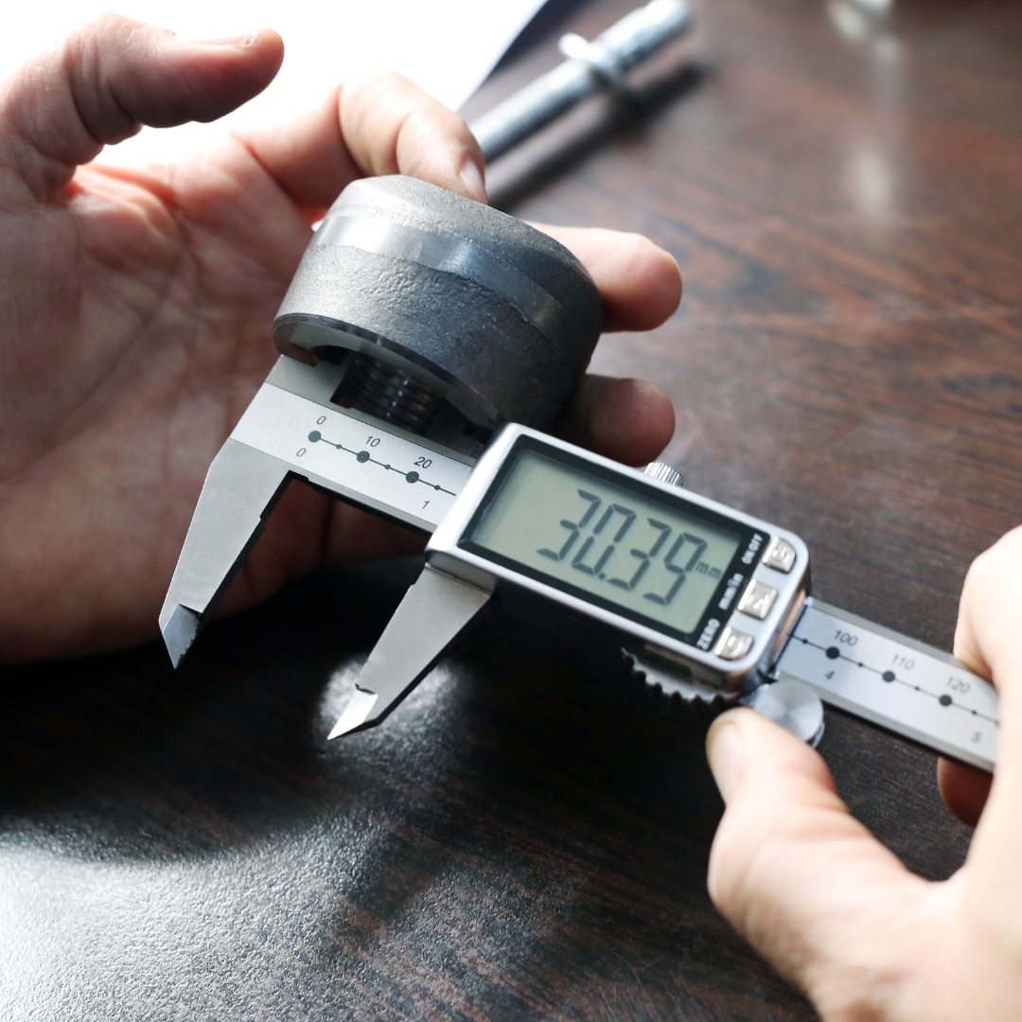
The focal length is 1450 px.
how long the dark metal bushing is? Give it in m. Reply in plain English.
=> Maybe 0.055 m.
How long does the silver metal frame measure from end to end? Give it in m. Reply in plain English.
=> Roughly 0.062 m at its longest.
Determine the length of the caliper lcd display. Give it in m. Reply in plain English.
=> Around 0.046 m long.
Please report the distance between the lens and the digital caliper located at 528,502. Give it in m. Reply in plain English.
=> 0.260 m or so.
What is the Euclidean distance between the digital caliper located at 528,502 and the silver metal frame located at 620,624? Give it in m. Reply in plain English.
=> About 0.028 m.
